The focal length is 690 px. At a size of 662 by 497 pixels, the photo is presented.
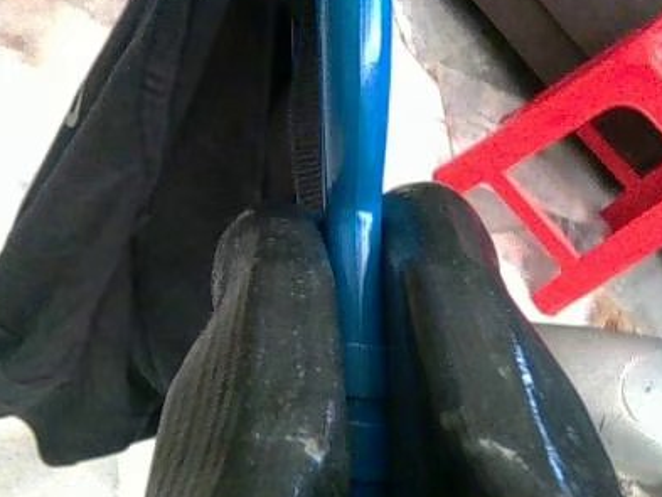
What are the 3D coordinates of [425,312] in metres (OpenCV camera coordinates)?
(0.009, 0.006, 0.069)

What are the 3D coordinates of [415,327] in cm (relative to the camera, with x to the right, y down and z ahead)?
(0.8, 0.8, 6.9)

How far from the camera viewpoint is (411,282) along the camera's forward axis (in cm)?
7.4

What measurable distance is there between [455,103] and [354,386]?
129.2 cm

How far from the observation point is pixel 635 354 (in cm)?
34.3

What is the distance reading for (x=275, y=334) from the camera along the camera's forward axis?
0.065 meters

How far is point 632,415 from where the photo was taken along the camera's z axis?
32.9 cm

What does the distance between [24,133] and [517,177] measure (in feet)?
2.905

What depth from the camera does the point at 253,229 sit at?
0.273ft

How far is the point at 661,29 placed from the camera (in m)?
0.995

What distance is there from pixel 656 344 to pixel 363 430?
316 millimetres

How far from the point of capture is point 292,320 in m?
0.067

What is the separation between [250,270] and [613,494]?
4.1 cm

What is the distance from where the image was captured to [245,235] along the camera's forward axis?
0.083 metres

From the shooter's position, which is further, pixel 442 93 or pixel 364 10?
pixel 442 93

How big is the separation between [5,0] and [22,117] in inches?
7.87

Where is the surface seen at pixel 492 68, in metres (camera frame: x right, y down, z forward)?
(0.335, -0.374, 1.410)

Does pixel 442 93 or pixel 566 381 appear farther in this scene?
pixel 442 93

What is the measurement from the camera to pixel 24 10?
0.951m

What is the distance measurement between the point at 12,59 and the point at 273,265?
98.4cm

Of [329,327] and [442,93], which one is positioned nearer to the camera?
[329,327]
